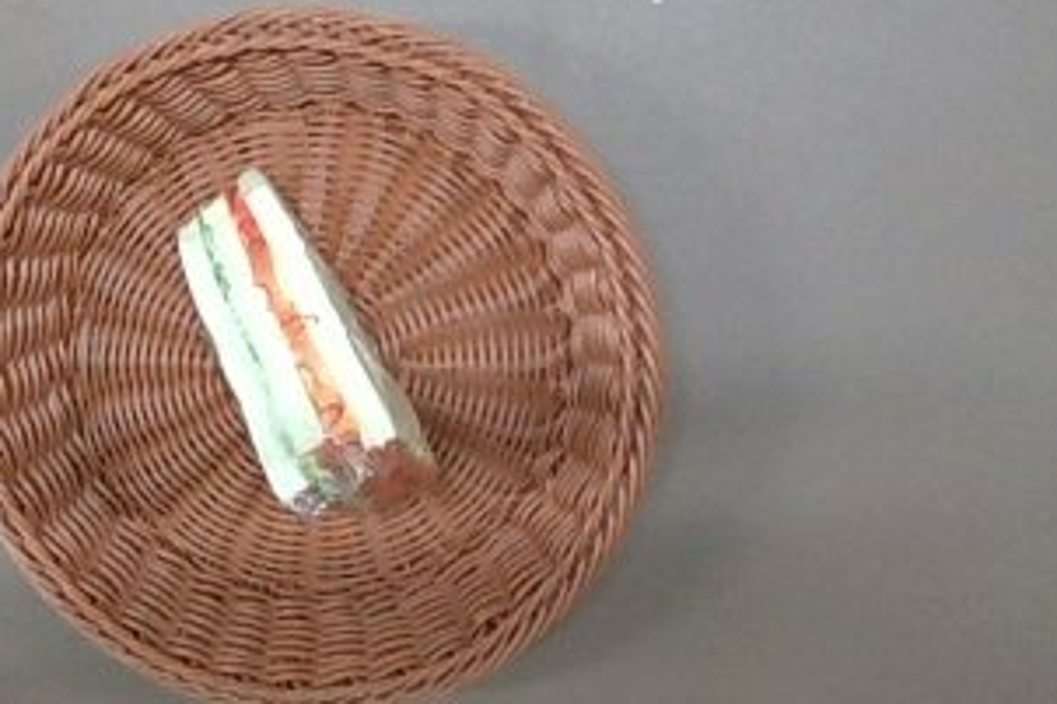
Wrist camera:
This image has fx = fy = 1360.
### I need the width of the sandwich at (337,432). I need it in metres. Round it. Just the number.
0.05

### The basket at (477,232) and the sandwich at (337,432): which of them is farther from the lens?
basket

